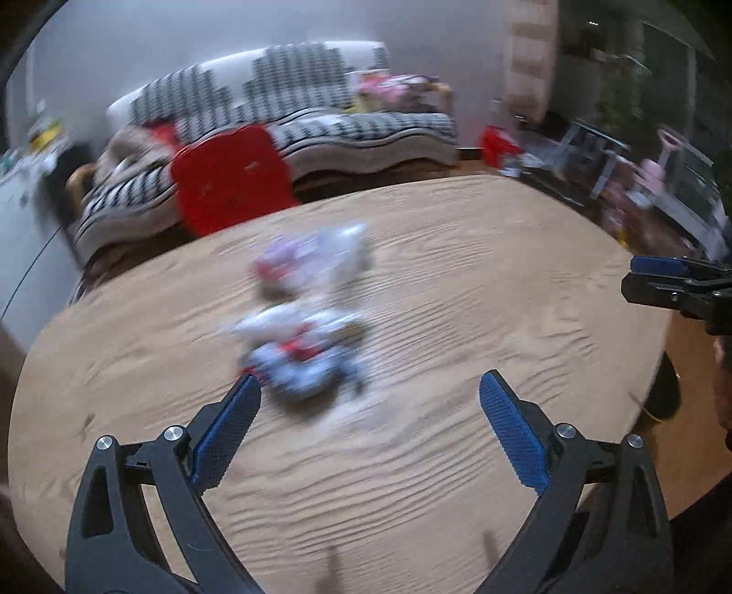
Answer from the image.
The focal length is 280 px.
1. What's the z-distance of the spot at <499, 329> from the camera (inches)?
About 10.1 in.
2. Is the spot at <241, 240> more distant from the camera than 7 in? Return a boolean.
true
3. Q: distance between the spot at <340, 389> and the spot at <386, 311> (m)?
0.095 m or so.
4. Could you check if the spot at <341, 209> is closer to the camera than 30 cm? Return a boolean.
false
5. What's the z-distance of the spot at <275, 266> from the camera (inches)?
Around 11.1 in.
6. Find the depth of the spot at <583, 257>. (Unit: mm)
Somewhere near 348 mm.
